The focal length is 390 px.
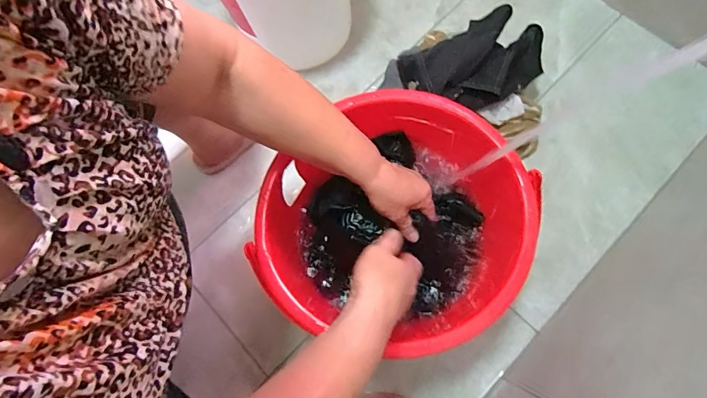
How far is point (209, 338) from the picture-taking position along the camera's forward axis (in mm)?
781

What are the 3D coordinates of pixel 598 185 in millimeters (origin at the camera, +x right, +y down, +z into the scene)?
(518, -29, 829)

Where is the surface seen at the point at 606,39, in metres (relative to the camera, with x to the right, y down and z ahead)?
(0.579, -0.365, 0.896)

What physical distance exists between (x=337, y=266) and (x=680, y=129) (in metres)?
0.799

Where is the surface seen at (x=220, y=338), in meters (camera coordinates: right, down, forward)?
(-0.267, 0.281, 0.786)

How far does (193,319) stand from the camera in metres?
0.794

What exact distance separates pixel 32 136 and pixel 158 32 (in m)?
0.117

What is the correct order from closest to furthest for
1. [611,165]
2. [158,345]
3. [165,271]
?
[158,345], [165,271], [611,165]

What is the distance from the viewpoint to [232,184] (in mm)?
859

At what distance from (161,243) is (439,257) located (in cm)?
39.1

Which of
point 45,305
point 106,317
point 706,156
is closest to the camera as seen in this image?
point 45,305

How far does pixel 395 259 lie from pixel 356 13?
75.5 centimetres

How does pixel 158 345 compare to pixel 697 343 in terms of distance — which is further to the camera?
pixel 697 343

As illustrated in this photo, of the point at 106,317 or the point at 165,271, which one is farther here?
the point at 165,271

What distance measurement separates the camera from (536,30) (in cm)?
73.6

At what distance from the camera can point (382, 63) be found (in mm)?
918

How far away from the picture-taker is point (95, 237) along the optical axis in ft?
0.836

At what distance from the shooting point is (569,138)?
864 mm

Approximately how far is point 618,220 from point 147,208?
869mm

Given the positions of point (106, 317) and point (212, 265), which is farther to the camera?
point (212, 265)

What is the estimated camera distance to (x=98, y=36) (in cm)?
23.4

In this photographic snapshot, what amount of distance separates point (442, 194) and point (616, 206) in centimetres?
44.6

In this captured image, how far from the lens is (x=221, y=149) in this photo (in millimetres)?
813
